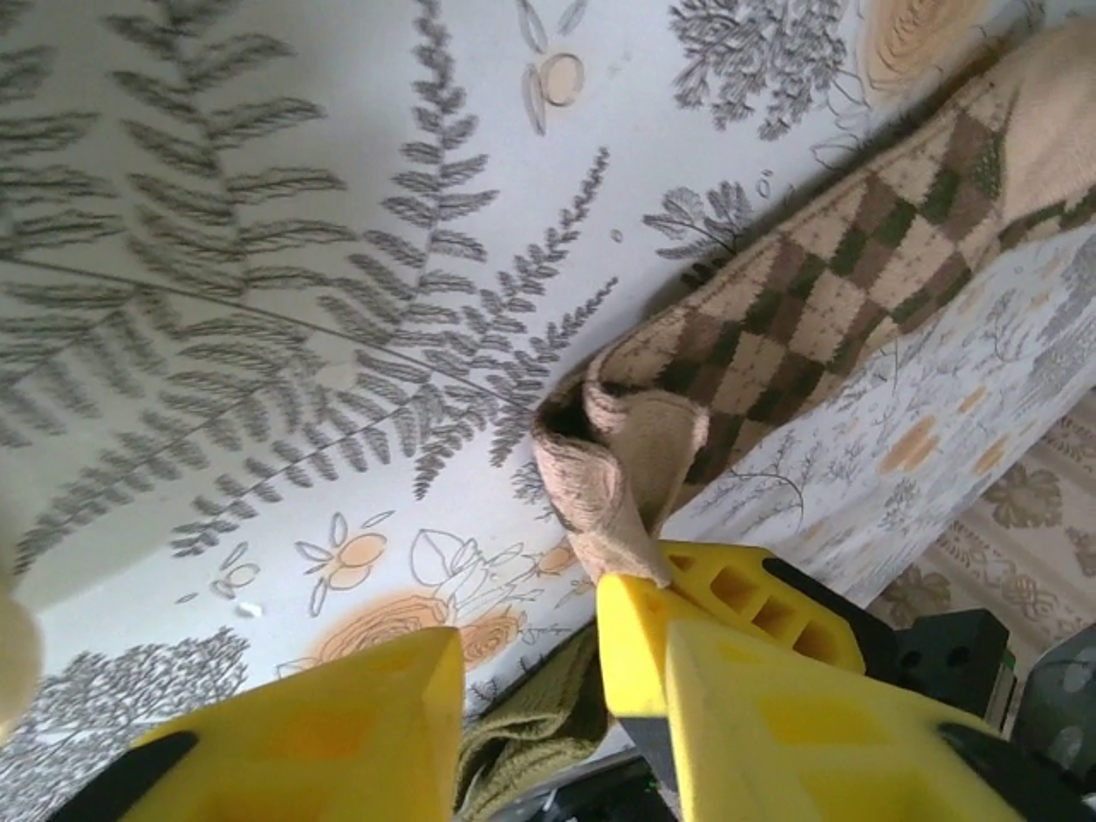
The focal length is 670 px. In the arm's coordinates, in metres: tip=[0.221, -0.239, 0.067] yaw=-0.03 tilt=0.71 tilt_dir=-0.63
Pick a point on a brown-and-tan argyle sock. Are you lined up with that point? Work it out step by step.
Brown-and-tan argyle sock: at (995, 175)
Spot straight below the gripper: (393, 423)
Error right in the picture ≈ 0.162 m
Error up in the picture ≈ 0.006 m
Picture right, in the arm's axes = (cos(yaw), sin(yaw)) = (cos(-0.03), sin(-0.03)) = (1.000, -0.030)
Picture up, in the arm's axes = (-sin(yaw), cos(yaw)) = (0.030, 1.000)
Move = error right × picture right + error up × picture up = 0.162 × (1.000, -0.030) + 0.006 × (0.030, 1.000) = (0.162, 0.001) m
Goal = tip + move = (0.221, -0.239) + (0.162, 0.001) = (0.383, -0.238) m
Length of the move = √(0.162² + 0.001²) = 0.162 m
Lined up (within 0.02 m)? 0.162 ≥ 0.02, so no
